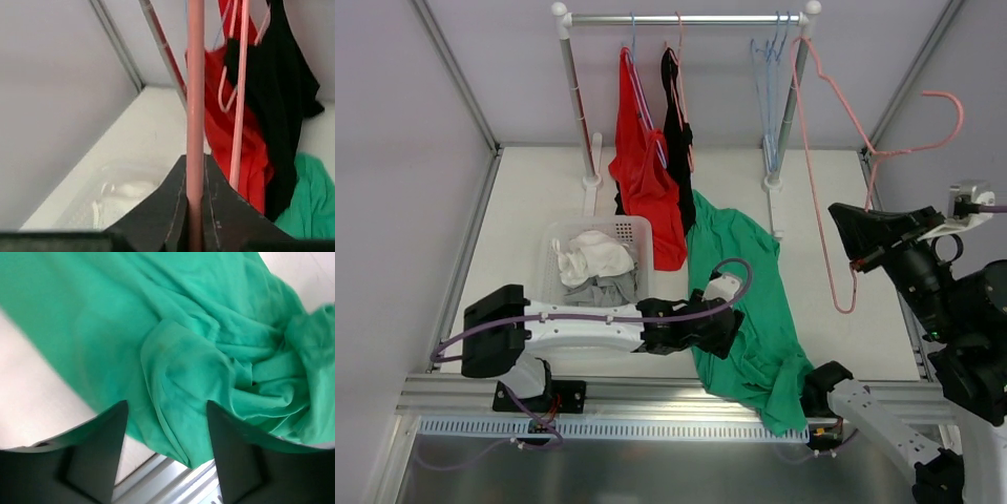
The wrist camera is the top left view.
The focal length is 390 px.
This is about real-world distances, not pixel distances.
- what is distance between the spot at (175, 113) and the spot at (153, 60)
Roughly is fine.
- roughly 19 centimetres
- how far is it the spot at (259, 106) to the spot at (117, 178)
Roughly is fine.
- roughly 36 centimetres
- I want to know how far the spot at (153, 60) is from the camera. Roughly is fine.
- roughly 115 centimetres
